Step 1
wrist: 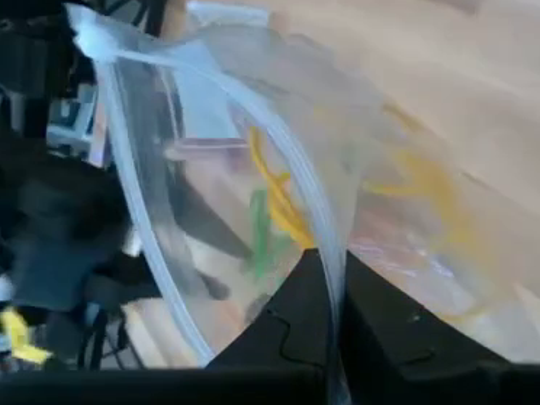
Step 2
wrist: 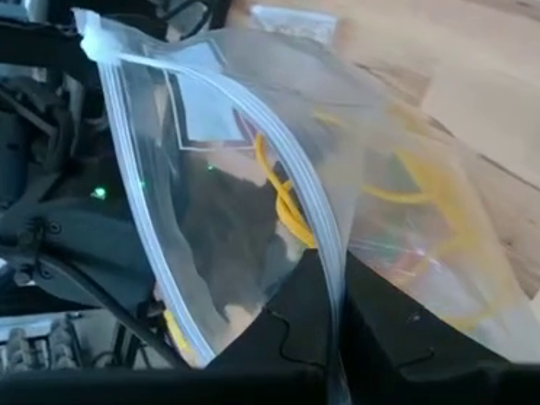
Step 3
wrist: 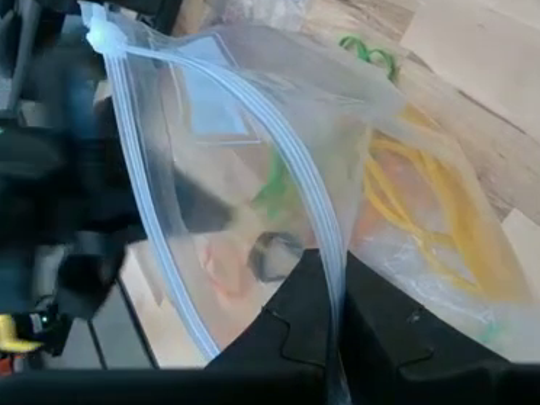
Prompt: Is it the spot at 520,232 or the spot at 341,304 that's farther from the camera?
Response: The spot at 520,232.

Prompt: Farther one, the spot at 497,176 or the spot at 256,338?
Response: The spot at 497,176.

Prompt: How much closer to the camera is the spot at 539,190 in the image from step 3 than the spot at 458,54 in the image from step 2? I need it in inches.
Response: 2.1 in.

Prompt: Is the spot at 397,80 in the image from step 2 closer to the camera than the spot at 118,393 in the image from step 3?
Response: No.

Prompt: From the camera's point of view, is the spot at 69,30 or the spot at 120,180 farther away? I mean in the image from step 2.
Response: The spot at 69,30.

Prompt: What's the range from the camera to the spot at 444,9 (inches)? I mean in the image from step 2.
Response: Approximately 12.3 in.

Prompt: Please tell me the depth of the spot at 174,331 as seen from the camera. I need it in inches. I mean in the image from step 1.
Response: Approximately 22.5 in.

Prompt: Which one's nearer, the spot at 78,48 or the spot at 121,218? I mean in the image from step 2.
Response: The spot at 121,218.

